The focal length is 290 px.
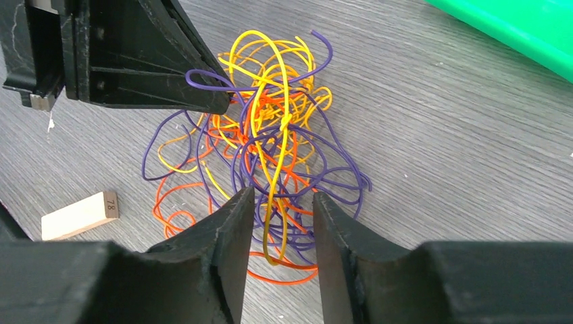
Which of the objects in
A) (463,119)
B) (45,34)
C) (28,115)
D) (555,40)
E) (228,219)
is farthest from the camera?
(28,115)

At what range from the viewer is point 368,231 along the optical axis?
0.301ft

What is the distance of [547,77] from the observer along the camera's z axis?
17.9cm

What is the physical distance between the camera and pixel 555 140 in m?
0.17

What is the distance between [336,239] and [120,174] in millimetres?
251

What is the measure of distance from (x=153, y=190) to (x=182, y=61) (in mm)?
137

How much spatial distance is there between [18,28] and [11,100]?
32.4 centimetres

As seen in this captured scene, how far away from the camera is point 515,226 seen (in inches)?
6.64

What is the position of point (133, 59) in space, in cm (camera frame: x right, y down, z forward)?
(-8.1, -5.4, 15.1)

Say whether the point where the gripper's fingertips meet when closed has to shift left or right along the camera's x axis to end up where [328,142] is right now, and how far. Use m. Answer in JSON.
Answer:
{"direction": "right", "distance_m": 0.032}

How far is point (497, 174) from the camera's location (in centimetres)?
17.7

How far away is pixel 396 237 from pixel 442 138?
7.1 cm

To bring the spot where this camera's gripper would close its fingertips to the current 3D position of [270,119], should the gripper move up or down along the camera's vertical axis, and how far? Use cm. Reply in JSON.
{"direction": "up", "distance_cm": 4.8}

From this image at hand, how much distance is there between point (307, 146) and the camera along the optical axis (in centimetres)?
21.8

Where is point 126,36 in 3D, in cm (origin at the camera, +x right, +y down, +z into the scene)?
(-7.9, -6.2, 14.2)

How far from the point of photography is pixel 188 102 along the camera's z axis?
18.0cm

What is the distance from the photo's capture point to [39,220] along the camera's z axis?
0.948ft

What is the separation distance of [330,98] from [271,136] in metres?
0.06

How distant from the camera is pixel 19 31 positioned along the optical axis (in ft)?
0.37

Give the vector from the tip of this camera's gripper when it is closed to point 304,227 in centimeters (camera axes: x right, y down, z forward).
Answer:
(1.4, 2.8, 5.4)

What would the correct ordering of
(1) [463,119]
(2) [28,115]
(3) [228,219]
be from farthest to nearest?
(2) [28,115] > (1) [463,119] > (3) [228,219]

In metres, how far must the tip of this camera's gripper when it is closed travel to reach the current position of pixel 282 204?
0.06

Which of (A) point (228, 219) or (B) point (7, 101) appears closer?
(A) point (228, 219)

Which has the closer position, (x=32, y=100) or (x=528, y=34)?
(x=32, y=100)

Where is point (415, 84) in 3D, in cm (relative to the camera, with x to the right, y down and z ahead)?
(8.9, -5.5, 20.3)

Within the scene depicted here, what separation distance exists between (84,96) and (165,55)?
0.04 meters
